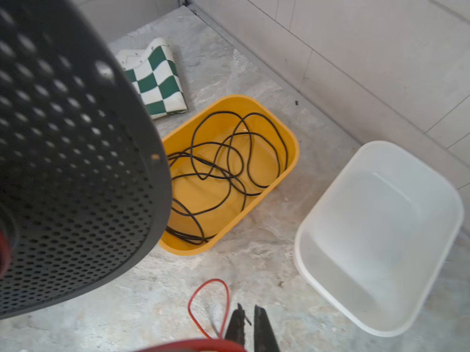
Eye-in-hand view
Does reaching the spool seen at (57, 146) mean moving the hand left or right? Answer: left
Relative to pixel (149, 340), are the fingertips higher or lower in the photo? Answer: higher
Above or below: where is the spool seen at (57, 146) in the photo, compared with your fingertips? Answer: above
